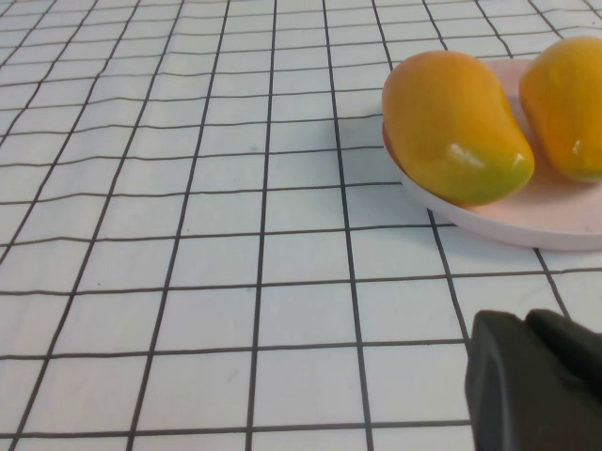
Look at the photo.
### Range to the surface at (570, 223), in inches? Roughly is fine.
Measured from the camera, the surface at (570, 223) is 12in away.

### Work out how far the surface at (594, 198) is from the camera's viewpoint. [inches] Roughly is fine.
Seen from the camera, the surface at (594, 198) lies at a depth of 13in.

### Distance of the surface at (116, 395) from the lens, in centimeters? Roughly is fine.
The z-distance from the camera to the surface at (116, 395) is 26cm.

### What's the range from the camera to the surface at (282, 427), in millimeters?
Seen from the camera, the surface at (282, 427) lies at a depth of 239mm.

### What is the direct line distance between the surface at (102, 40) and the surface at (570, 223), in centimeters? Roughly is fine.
From the surface at (102, 40) to the surface at (570, 223) it is 45cm.

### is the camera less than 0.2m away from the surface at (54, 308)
no

